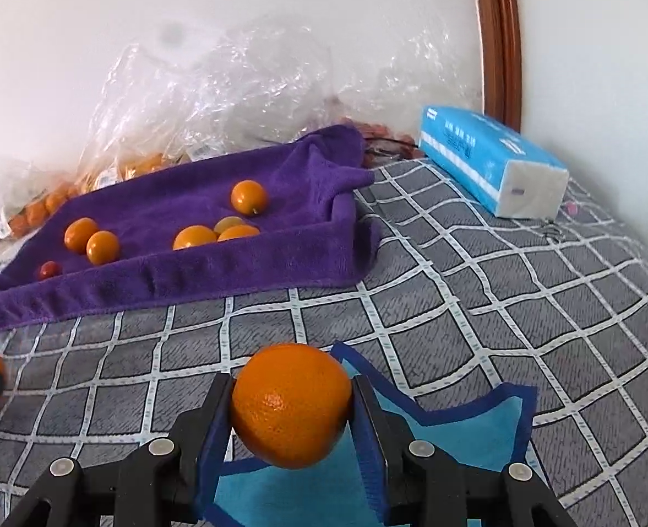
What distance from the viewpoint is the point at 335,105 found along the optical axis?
404 mm

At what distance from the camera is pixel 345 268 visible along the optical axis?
0.207 m

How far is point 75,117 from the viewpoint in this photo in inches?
16.96

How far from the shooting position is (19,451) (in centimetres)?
11.1

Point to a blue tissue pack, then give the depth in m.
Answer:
[492, 163], 0.248 m

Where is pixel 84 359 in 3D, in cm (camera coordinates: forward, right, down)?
(17.6, -15.7, 6.0)

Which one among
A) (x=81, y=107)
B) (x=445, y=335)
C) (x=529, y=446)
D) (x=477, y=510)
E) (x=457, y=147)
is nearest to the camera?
(x=477, y=510)

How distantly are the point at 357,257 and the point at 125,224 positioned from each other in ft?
0.875

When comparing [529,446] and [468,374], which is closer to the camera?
[529,446]

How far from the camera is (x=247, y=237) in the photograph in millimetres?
205

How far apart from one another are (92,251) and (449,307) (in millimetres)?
278

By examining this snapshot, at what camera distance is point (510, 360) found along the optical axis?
13.8 cm

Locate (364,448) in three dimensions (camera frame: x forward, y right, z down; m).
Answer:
(0.084, 0.012, 0.051)

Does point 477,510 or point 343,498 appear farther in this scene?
point 343,498

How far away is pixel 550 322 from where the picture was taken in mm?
164

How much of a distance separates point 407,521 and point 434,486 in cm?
1.2

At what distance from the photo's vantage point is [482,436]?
4.65 inches

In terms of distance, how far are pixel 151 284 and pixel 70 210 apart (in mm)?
252
